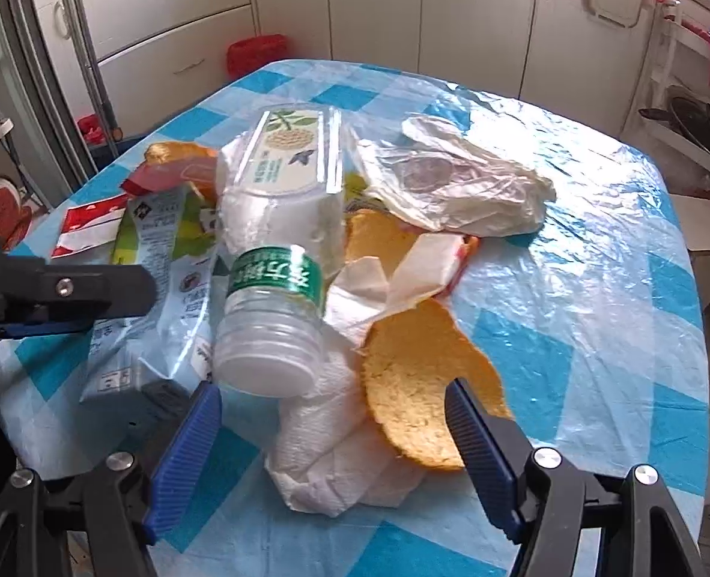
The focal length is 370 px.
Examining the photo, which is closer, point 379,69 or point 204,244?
point 204,244

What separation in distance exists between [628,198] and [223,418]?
33.4 cm

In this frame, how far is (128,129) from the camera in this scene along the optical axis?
1.016 meters

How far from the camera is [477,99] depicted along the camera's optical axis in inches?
13.46

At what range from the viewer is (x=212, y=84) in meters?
1.233

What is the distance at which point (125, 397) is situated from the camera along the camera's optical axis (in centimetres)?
10.0

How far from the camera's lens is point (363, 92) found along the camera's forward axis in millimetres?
350

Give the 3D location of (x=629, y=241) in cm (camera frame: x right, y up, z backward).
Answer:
(19.9, 3.5, -21.2)

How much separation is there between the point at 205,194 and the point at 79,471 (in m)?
0.152

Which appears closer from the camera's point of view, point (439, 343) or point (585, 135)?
point (439, 343)

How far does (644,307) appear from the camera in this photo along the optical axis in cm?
17.5

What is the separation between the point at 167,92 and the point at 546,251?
1365mm

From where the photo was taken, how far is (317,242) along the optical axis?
14.7 cm

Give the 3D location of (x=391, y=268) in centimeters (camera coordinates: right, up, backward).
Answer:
(1.7, 0.9, -17.1)

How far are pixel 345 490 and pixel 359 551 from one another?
0.081 ft

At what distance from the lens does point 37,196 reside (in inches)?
15.15

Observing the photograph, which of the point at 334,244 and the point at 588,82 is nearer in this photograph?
the point at 334,244

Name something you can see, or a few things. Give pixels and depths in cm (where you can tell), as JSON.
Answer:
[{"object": "carton", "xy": [175, 316], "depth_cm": 12.8}, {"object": "white paper towel", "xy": [327, 455], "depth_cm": 12.5}, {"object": "bottle", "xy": [279, 263], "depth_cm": 13.5}, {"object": "clear plastic sheet", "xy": [573, 263]}, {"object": "crumpled white plastic bag", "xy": [460, 185], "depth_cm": 20.5}]
